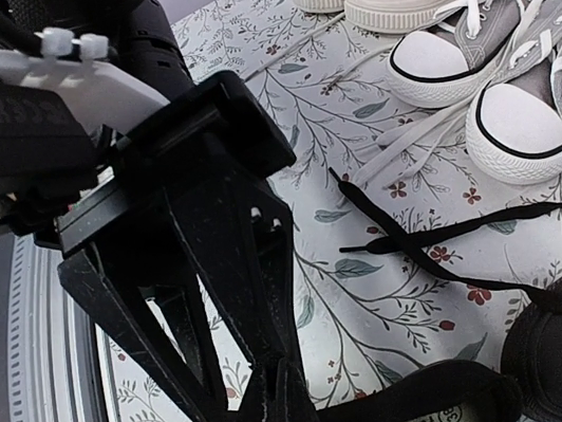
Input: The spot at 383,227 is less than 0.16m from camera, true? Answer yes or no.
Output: no
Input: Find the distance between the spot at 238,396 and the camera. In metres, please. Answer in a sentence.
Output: The range from the camera to the spot at 238,396 is 0.218m.
